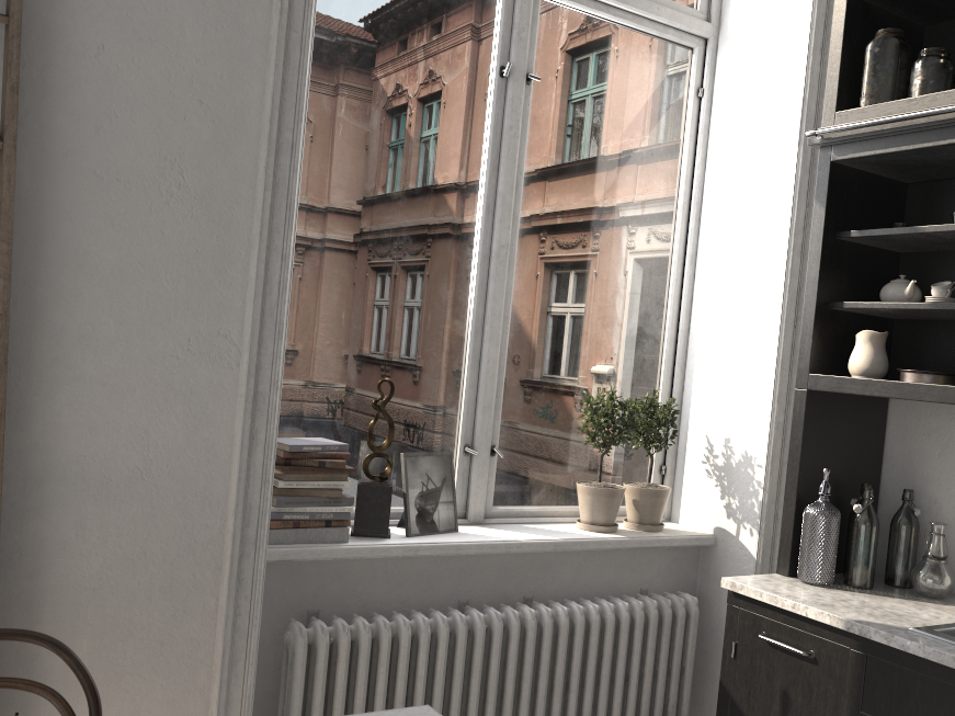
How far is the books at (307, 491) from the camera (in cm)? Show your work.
Endpoints: (272, 491), (342, 492)
Physical size ≈ 20.6 cm
Apparent size = √((342 - 272)² + (492 - 491)²) = 70 px
Focal length ≈ 970 px
Depth = focal length · physical size / apparent size = 970 · 20.6 / 70 = 285.5 cm
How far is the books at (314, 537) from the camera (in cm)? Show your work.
Endpoints: (268, 537), (349, 535)
Physical size ≈ 24.0 cm
Apparent size = √((349 - 268)² + (537 - 535)²) = 81 px
Depth = focal length · physical size / apparent size = 970 · 24.0 / 81 = 287.4 cm
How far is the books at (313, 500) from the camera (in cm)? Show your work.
Endpoints: (271, 501), (354, 500)
Physical size ≈ 24.6 cm
Apparent size = √((354 - 271)² + (501 - 500)²) = 83 px
Depth = focal length · physical size / apparent size = 970 · 24.6 / 83 = 287.5 cm
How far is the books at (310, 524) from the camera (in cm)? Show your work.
Endpoints: (269, 524), (350, 524)
Physical size ≈ 24.0 cm
Apparent size = 350 - 269 = 81 px
Depth = focal length · physical size / apparent size = 970 · 24.0 / 81 = 287.4 cm
